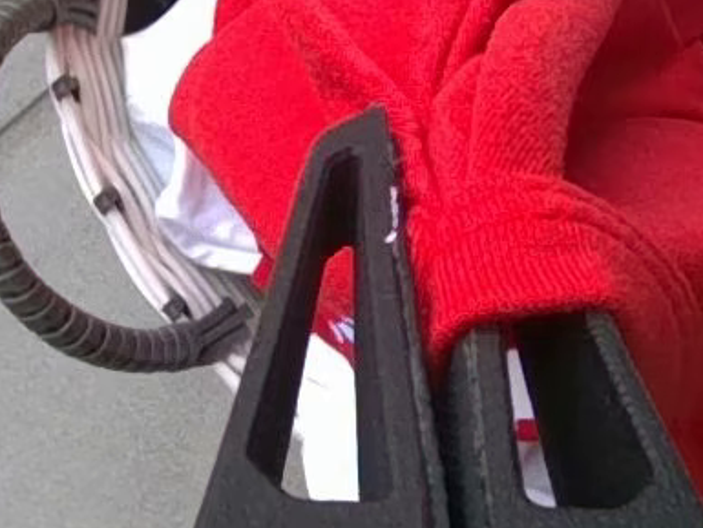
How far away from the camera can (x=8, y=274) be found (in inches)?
12.30

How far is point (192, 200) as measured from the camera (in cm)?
38.6

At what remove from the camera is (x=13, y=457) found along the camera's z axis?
28.05 inches

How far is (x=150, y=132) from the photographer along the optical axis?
1.294 ft

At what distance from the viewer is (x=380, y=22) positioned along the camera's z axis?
153 millimetres

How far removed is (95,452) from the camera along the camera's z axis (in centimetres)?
71.5

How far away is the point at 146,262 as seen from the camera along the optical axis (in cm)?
38.1

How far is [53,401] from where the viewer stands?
71.1cm

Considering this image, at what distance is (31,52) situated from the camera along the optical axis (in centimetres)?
69.4

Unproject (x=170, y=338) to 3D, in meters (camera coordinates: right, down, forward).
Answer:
(-0.056, 0.023, 0.368)
